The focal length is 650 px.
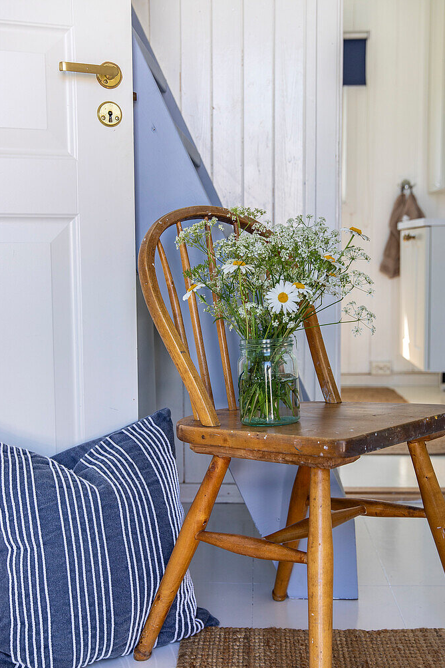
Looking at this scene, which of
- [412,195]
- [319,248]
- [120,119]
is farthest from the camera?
[412,195]

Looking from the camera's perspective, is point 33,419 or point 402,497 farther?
point 402,497

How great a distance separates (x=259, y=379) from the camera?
3.63 ft

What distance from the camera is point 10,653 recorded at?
1.14 m

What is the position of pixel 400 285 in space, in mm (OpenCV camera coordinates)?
(1085, -298, 3929)

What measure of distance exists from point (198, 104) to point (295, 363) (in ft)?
3.45

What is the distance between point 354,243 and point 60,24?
244 cm

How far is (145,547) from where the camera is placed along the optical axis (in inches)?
48.9

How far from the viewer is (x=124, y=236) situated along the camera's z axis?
1.38 metres

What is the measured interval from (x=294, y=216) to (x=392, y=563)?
0.99 m

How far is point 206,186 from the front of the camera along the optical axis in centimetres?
176

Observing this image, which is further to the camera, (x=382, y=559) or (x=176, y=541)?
(x=382, y=559)

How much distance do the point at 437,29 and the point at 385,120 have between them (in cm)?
59

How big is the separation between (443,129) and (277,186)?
2403 millimetres

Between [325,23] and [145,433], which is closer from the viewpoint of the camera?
[145,433]

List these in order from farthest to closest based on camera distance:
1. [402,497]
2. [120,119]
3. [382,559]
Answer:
[402,497]
[382,559]
[120,119]

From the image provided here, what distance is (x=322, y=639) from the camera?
38.3 inches

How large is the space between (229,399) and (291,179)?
0.83 meters

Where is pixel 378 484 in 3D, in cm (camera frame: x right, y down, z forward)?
(55, 53, 230)

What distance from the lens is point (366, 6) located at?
402cm

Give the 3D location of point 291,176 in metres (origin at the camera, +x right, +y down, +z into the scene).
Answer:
(0.20, -0.46, 1.87)

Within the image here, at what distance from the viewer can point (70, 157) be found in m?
1.34

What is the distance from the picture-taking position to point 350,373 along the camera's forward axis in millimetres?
4244
